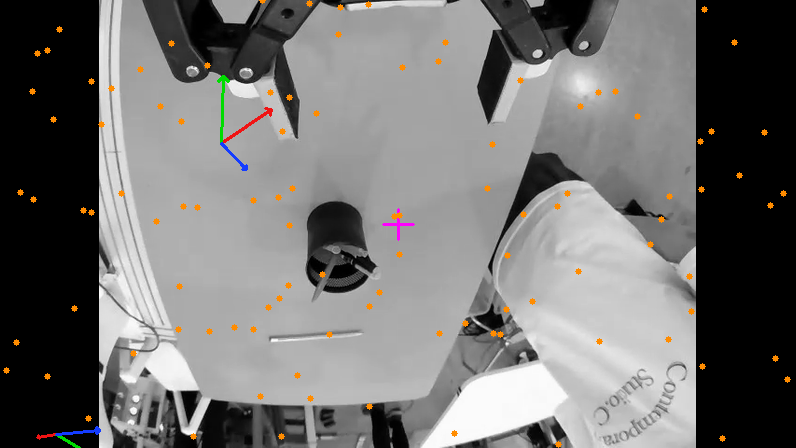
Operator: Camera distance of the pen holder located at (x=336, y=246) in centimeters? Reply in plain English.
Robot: 39 cm from the camera.
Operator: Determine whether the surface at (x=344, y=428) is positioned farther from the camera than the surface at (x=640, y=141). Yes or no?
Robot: Yes
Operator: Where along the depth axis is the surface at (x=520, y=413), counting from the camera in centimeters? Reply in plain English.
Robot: Roughly 114 cm.
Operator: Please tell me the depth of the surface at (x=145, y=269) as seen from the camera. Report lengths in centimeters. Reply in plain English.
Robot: It's 62 cm away.
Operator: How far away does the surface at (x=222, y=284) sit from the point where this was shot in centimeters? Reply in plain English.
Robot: 51 cm or so.
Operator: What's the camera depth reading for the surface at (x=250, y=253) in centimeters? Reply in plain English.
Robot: 49 cm or so.
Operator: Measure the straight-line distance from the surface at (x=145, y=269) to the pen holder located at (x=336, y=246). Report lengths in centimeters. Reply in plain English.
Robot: I'd say 55 cm.
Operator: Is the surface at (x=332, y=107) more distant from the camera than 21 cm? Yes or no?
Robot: Yes
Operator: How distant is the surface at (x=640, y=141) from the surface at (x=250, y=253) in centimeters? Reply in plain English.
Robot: It comes to 228 cm.
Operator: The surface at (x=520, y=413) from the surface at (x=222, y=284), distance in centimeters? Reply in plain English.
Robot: 122 cm
